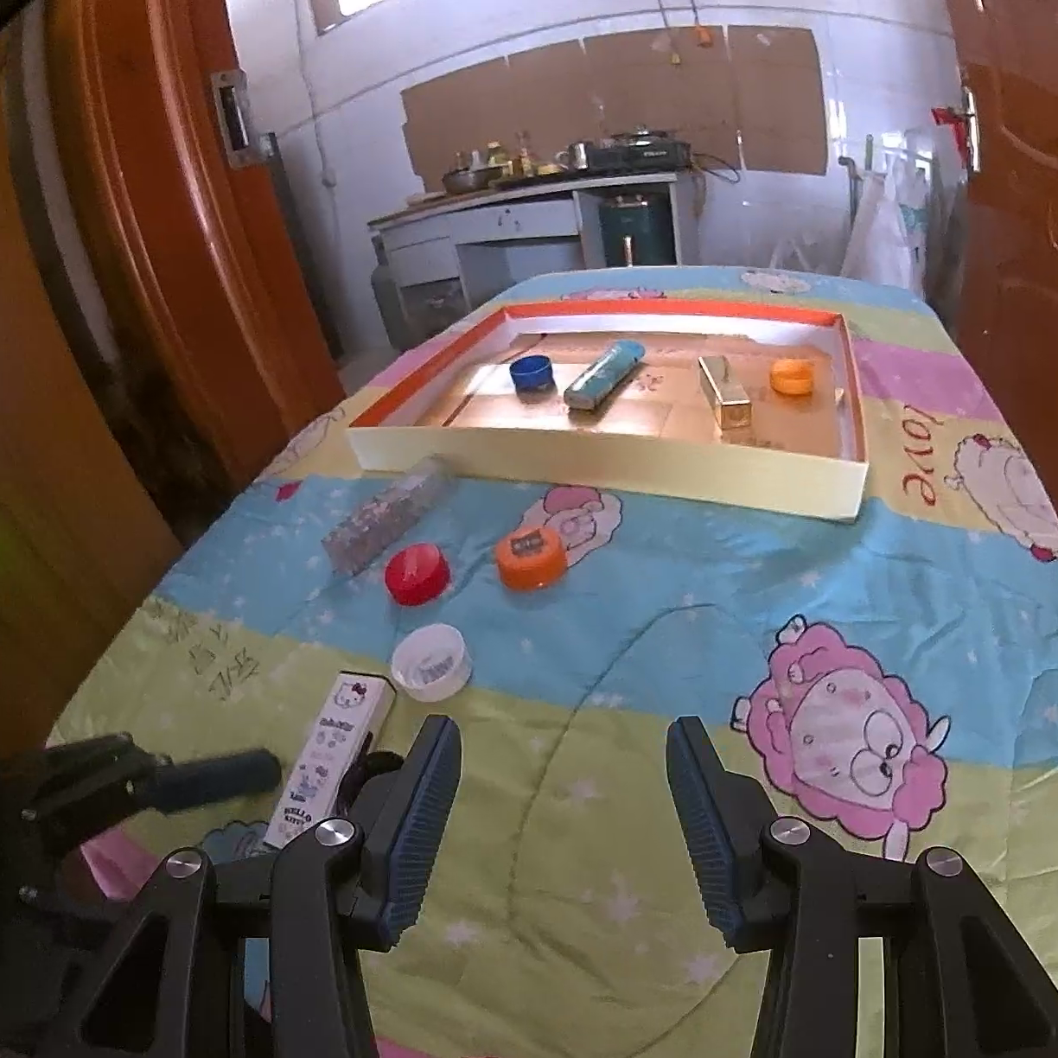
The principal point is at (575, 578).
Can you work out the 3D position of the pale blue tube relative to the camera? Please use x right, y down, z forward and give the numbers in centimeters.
(3.1, -15.0, 33.8)

